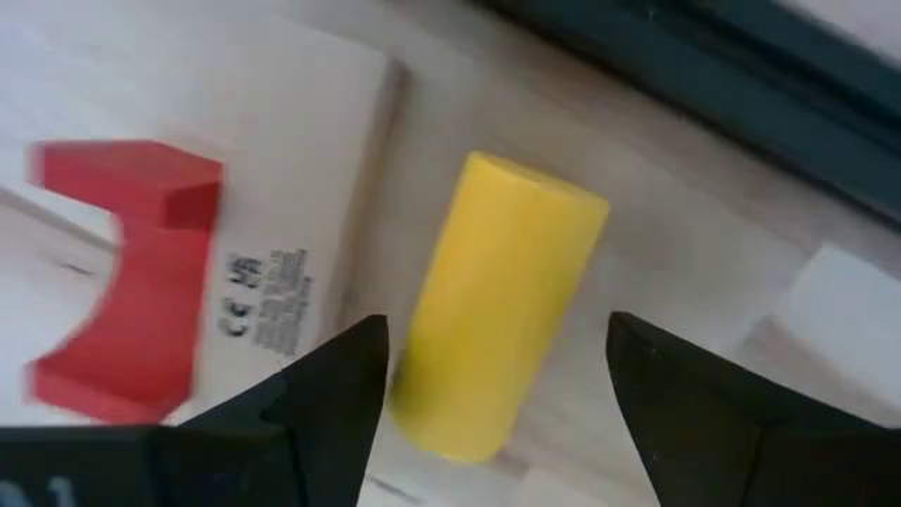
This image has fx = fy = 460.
If we keep only the pixel columns to the right of the red arch block near 120,283's center, is the yellow cylinder near 500,302's center kept? yes
Is the pale wood block near 303,211 closest to the left or right edge of the photo? left
To tow the pale wood block near 303,211 over to the yellow cylinder near 500,302, which way should the robot drag it, right or left? right
To grab the red arch block near 120,283, should the gripper move toward the right or left side of the image? left
